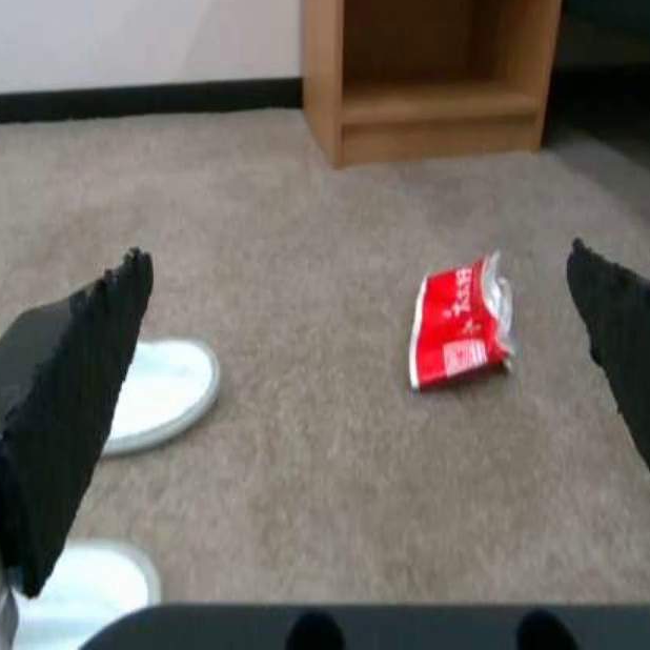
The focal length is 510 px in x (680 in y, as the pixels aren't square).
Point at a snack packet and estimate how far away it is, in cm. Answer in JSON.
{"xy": [460, 322], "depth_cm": 50.3}
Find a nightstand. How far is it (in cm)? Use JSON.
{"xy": [438, 31], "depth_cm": 112.8}
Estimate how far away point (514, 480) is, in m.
0.400
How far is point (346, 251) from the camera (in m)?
0.666
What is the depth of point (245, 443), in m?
0.426
